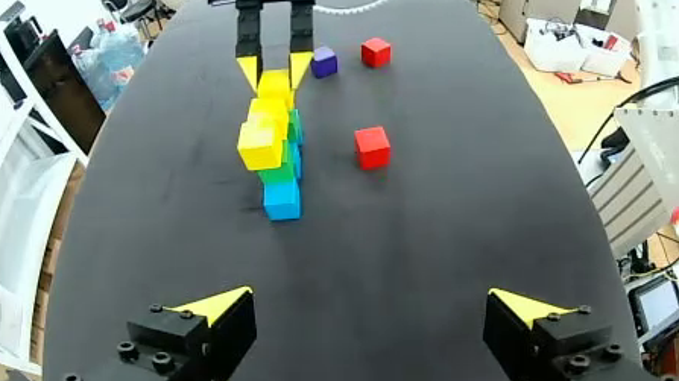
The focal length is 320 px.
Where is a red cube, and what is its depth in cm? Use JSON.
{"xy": [372, 143], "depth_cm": 32.6}
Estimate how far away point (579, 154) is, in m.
1.342
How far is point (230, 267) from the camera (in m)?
0.281
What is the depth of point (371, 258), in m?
0.289
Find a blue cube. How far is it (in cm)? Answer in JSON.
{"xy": [281, 196], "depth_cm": 28.6}
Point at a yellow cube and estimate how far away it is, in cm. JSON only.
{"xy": [260, 147], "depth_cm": 25.1}
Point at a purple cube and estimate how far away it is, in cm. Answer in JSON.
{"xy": [325, 59], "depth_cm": 41.3}
